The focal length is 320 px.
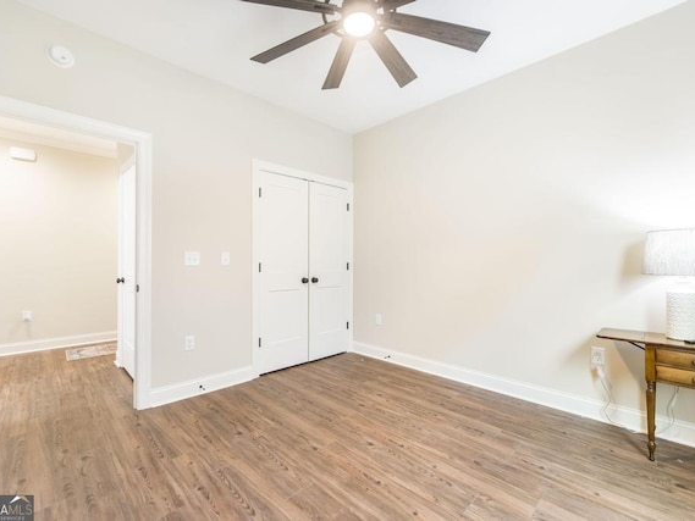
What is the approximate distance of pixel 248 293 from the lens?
3150mm

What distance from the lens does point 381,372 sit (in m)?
3.38

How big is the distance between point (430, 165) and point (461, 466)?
268cm

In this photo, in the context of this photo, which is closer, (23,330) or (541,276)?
(541,276)

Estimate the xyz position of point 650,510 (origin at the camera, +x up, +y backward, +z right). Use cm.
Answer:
(-120, -154, 146)

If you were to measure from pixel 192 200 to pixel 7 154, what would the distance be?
310 centimetres

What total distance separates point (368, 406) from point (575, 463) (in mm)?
1375

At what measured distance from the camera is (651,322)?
2.18 m

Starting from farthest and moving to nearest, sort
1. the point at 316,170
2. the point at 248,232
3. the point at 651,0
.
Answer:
the point at 316,170 > the point at 248,232 > the point at 651,0

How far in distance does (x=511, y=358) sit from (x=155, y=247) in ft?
10.3

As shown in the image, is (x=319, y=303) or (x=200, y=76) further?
(x=319, y=303)

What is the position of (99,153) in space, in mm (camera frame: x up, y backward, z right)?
(1513, -4493, -3489)

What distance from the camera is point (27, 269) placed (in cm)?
402

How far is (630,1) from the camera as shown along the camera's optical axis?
2023 mm

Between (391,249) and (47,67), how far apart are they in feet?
10.5

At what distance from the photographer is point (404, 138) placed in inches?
141

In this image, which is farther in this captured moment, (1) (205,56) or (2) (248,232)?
(2) (248,232)

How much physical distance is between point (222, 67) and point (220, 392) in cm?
283

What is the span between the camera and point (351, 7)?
1700 mm

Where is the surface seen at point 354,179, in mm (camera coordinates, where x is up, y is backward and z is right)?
(1050, -4164, 95)

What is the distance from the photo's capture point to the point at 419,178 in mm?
3462

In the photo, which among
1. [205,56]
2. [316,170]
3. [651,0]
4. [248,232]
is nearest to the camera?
[651,0]

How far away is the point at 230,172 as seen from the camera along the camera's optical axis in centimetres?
302
